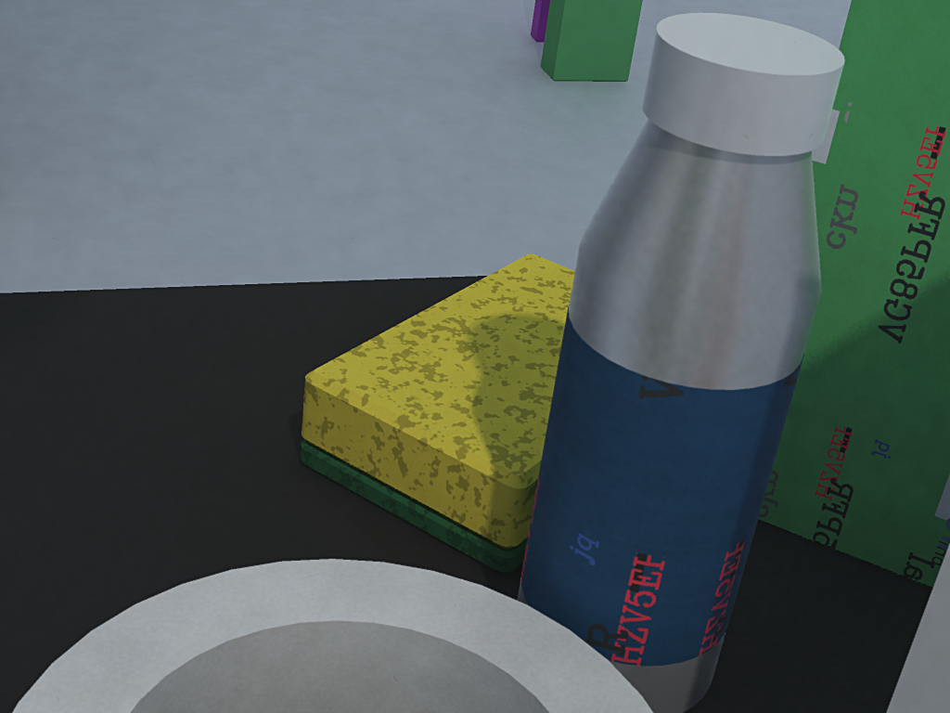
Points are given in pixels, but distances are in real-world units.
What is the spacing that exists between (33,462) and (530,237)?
1738 millimetres

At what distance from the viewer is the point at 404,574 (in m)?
0.256

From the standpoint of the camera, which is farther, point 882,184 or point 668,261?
point 882,184

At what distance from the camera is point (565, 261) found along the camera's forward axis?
77.63 inches

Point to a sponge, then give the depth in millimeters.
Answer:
[449, 410], 304 millimeters

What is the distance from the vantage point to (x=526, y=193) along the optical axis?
2165 mm

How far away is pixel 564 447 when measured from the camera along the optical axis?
0.245 metres

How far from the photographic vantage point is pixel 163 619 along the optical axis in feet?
0.780

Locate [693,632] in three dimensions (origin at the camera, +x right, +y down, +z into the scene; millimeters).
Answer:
(41, 52, 255)

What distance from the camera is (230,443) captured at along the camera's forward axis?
327 mm

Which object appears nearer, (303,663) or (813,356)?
(303,663)

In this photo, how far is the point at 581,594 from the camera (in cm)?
25.2

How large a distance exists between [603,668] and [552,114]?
2306 millimetres

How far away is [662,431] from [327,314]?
0.175 meters

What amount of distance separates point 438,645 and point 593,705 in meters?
0.030

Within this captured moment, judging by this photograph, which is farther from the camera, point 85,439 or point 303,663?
point 85,439

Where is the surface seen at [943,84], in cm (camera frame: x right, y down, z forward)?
(9.1, -5.3, 26.4)

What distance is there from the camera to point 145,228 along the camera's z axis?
1901 mm
